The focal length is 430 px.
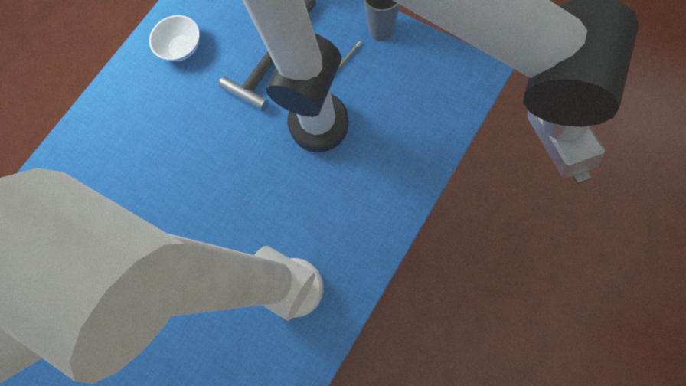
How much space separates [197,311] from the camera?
13.54 inches

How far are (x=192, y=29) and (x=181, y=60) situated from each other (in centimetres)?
8.0

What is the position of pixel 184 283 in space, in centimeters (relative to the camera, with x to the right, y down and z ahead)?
(-9.4, 5.4, 25.5)

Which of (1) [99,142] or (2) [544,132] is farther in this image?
(1) [99,142]

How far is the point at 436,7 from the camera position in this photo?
410mm

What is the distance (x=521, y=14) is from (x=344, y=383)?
120.2 centimetres

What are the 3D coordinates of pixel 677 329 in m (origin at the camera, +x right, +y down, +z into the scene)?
(1.013, 0.413, 1.303)

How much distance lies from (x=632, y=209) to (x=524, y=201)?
342 millimetres

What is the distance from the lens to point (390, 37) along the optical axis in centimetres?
92.7

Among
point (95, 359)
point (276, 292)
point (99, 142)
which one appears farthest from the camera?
point (99, 142)

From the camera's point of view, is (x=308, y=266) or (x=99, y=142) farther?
(x=99, y=142)

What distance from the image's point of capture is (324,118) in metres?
0.791

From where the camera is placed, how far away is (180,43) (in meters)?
0.963

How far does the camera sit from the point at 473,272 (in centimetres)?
139.0

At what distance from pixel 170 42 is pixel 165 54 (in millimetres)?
37

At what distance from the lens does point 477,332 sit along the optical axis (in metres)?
1.341

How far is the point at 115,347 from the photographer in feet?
0.713
